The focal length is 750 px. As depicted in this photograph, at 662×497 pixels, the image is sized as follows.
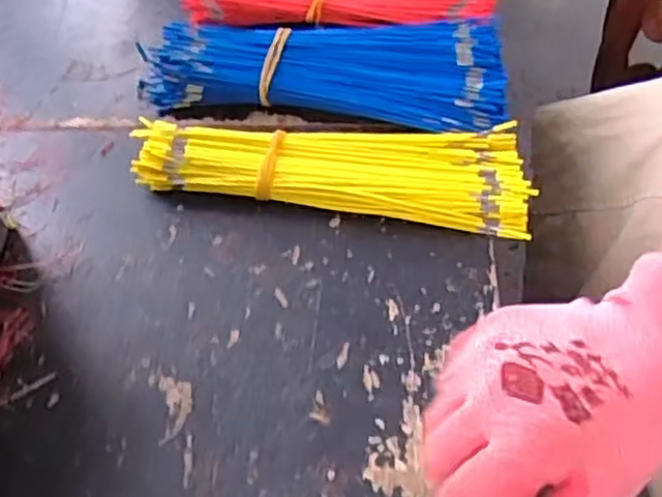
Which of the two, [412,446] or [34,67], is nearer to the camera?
[412,446]

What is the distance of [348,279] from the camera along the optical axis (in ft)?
1.386

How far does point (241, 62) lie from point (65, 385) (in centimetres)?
23.3

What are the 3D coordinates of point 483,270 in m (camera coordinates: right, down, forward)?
(0.084, 0.011, 0.415)

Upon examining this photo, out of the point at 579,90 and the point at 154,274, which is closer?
the point at 154,274

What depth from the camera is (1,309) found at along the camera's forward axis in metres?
0.430

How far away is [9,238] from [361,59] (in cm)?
25.0

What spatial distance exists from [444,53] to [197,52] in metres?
0.169

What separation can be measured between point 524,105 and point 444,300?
95.4 centimetres

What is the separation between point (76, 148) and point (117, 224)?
82 mm

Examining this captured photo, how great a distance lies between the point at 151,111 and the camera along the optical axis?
0.522m

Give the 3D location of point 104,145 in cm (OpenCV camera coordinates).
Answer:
(-15.5, -7.2, 51.1)

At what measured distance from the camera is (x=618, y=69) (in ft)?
3.304

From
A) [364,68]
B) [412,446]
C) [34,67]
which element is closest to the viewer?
[412,446]

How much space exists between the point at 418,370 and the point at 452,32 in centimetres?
23.4

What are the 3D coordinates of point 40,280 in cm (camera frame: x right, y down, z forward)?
(-16.9, 1.7, 44.4)

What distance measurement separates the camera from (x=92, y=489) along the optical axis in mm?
366

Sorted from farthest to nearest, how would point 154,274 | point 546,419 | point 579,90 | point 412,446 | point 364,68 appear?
point 579,90 > point 364,68 > point 154,274 > point 412,446 > point 546,419

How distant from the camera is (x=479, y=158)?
0.450m

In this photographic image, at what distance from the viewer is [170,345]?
41.0 cm

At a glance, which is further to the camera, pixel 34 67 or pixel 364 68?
pixel 34 67

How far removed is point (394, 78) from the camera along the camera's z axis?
487mm

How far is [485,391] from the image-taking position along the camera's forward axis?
0.280 m
